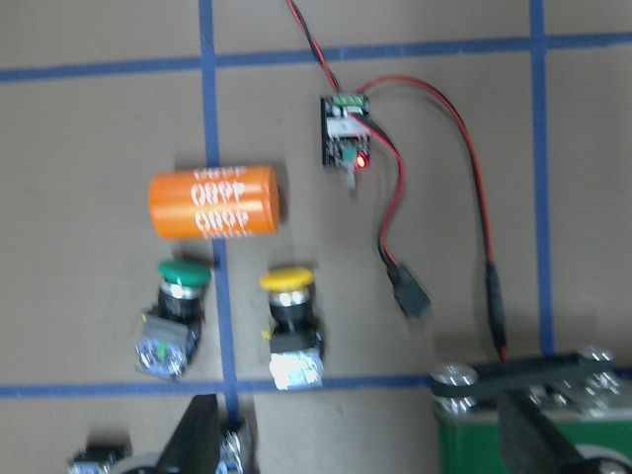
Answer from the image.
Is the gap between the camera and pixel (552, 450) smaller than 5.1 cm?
nope
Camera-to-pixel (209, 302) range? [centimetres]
35.1 cm
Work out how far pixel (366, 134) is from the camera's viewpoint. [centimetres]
32.9 cm
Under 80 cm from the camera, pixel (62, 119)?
yep
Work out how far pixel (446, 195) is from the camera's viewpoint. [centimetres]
33.8 cm
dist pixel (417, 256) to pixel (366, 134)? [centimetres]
9.7 cm
